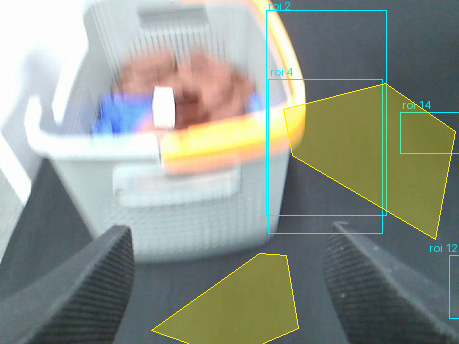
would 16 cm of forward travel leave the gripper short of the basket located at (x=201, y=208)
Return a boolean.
True
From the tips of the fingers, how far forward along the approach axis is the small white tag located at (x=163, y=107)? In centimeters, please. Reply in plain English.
Estimated 36.1 cm.
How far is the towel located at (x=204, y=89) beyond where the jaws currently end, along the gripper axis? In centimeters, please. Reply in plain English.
Roughly 43.6 cm.
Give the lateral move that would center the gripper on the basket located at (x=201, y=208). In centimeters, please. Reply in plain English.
For the basket located at (x=201, y=208): 2.5 cm left.
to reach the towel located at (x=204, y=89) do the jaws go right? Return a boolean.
False
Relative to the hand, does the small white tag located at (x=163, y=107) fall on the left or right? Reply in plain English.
Left, no doubt.
